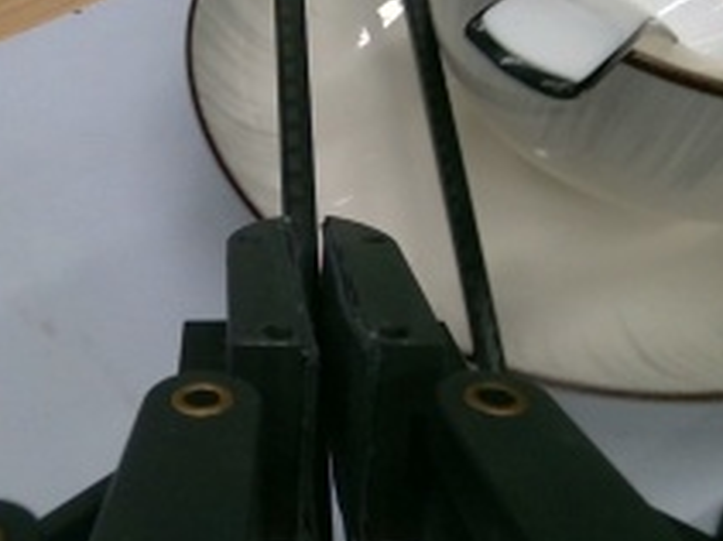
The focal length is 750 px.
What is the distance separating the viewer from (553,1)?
104 mm

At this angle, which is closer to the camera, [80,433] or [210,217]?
[80,433]

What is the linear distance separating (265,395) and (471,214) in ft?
0.221

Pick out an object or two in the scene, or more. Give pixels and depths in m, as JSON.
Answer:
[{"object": "white spoon", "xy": [560, 32], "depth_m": 0.099}, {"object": "thin black chopstick", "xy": [292, 49], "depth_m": 0.127}]

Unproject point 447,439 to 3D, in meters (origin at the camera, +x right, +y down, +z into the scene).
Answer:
(0.008, 0.016, 0.072)

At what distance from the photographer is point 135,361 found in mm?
162

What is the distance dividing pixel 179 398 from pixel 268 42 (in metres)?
0.144

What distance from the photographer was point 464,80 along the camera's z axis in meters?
0.149

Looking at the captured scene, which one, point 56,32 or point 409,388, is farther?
point 56,32

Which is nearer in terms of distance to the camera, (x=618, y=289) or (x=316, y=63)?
(x=618, y=289)

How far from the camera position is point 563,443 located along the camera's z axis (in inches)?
2.74

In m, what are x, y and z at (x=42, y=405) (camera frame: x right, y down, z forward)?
(-0.069, 0.030, 0.154)

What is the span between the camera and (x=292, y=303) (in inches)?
3.33

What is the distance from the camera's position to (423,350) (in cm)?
7.9

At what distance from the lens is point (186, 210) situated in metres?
0.183

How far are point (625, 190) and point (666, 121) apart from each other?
0.077ft

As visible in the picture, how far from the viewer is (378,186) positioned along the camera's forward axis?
0.184 m

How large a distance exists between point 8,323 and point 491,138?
0.127 m
